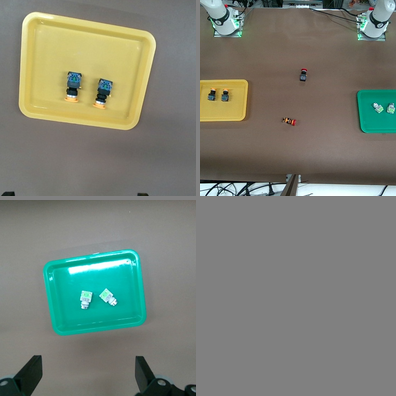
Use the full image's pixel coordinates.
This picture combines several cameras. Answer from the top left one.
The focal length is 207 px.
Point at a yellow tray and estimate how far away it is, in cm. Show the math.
Pixel: (80, 42)
Opposite edges: (20, 62), (147, 84)
Span in pixels = sqrt((147 - 20)^2 + (84 - 62)^2) = 129 px
True span: about 33.4 cm
Depth = focal length * true span / span in pixels = 207 * 33.4 / 129 = 53.6 cm
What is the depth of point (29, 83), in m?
0.561
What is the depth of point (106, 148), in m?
0.639
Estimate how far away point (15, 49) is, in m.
0.535
